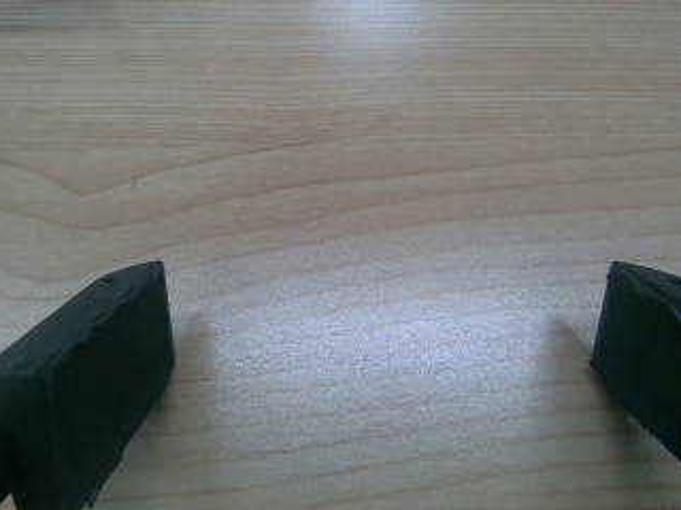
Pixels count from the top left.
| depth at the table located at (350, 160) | 13.9 centimeters |
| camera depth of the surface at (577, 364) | 11.0 centimeters |
